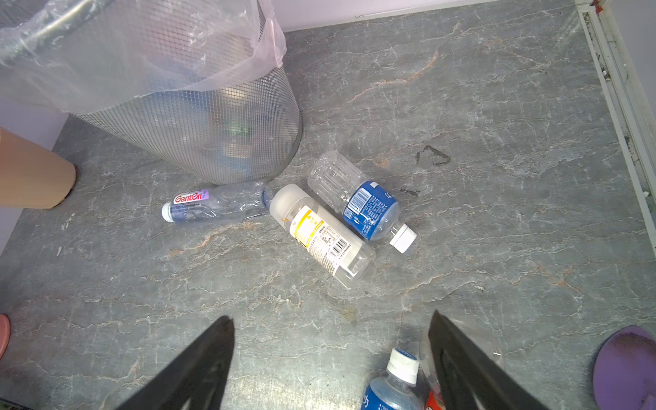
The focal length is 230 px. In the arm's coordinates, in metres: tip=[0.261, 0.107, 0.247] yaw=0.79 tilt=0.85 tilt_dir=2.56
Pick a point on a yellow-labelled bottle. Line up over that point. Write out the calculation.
Yellow-labelled bottle: at (322, 235)
Where the gripper would land: (367, 301)
Offset right in the image ≈ -0.049 m
Offset up in the image ≈ 0.075 m
Image right, in the arm's axes = (cos(yaw), sin(yaw)) = (cos(0.79), sin(0.79)) = (0.704, 0.710)
Image up, in the arm's axes = (-sin(yaw), cos(yaw)) = (-0.710, 0.704)
Move = offset right × image right + offset up × image up = -0.049 × (0.704, 0.710) + 0.075 × (-0.710, 0.704) = (-0.088, 0.018) m
Target = tip + move = (0.261, 0.107) + (-0.088, 0.018) = (0.173, 0.125) m
Distance to move = √((-0.088)² + 0.018²) = 0.090 m
Lined up before the move (within 0.02 m)? 0.090 ≥ 0.02, so no
